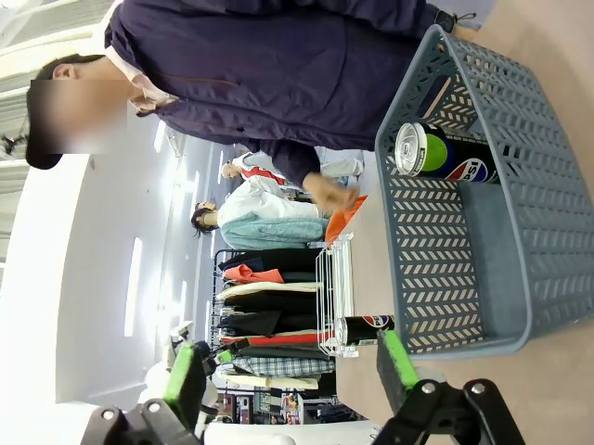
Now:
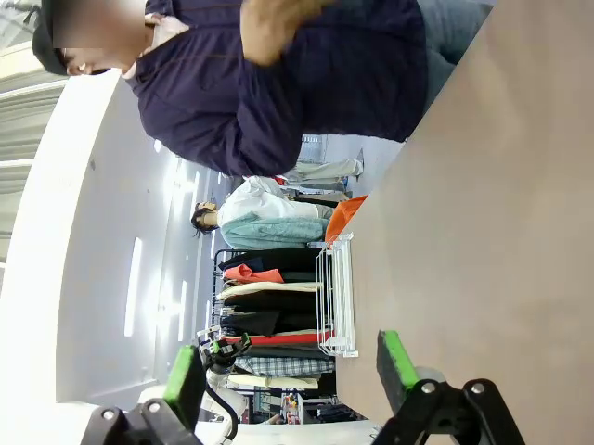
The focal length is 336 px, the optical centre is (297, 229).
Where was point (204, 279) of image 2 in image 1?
[204, 279]
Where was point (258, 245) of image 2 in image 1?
[258, 245]
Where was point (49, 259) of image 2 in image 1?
[49, 258]
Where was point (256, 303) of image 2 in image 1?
[256, 303]
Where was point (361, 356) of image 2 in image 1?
[361, 356]
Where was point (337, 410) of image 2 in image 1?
[337, 410]
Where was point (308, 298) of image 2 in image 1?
[308, 299]
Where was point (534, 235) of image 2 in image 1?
hidden
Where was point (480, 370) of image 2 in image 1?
[480, 371]
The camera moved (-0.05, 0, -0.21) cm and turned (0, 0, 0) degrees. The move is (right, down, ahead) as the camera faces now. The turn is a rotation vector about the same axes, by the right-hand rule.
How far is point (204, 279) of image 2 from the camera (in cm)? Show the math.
Match in image 1: (204, 279)
Lens distortion: small
With the camera's turn undone = (204, 279) rotated by (0, 0, 0) degrees = (204, 279)
Shift in x = 204 − 204 = 0 px, too small to triangulate
Depth by eye ≈ 465.6 cm
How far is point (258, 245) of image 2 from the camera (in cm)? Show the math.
Match in image 1: (258, 245)
Lens distortion: small
With the camera's turn undone = (258, 245) rotated by (0, 0, 0) degrees = (258, 245)
Shift in x = 258 − 258 = 0 px, too small to triangulate
Depth by eye ≈ 212.7 cm
